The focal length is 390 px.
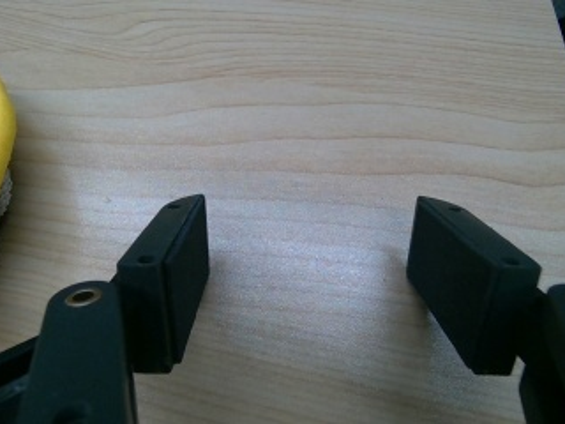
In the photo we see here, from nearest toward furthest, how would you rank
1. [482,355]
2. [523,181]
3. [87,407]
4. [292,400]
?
[87,407]
[482,355]
[292,400]
[523,181]

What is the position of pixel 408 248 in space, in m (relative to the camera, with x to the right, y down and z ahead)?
(0.037, 0.011, 0.112)

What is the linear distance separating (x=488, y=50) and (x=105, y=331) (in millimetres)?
167

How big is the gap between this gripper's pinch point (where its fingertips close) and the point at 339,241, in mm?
9

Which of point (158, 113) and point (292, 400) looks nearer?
point (292, 400)

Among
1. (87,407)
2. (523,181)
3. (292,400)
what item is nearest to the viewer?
(87,407)

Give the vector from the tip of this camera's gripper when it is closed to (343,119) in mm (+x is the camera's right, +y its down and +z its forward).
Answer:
(14, -39, 22)

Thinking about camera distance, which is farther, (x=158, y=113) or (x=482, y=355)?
(x=158, y=113)

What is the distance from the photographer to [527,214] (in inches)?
4.59

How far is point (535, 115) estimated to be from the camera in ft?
0.445

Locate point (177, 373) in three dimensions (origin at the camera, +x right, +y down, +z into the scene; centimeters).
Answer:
(-2.6, 4.1, 9.6)

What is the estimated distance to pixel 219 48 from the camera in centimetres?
15.2

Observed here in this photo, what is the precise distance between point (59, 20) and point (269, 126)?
0.108 meters

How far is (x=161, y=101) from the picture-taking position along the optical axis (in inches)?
5.46

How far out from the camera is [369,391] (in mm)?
94

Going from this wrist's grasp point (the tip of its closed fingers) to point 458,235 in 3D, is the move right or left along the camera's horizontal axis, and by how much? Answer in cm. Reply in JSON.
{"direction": "right", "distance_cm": 2.6}

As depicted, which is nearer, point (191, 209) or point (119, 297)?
point (119, 297)

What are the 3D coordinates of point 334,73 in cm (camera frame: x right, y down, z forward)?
(2.0, -5.3, 14.6)

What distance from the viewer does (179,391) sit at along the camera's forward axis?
94 millimetres

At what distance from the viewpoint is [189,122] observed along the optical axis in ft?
0.439

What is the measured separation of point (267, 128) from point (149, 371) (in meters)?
0.088

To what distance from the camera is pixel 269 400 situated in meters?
0.093

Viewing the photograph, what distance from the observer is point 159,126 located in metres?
0.133

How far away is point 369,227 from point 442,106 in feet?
0.188

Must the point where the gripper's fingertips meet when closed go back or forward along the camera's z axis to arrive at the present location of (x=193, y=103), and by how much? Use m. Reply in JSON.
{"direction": "forward", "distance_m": 0.026}

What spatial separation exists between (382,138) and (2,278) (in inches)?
4.86
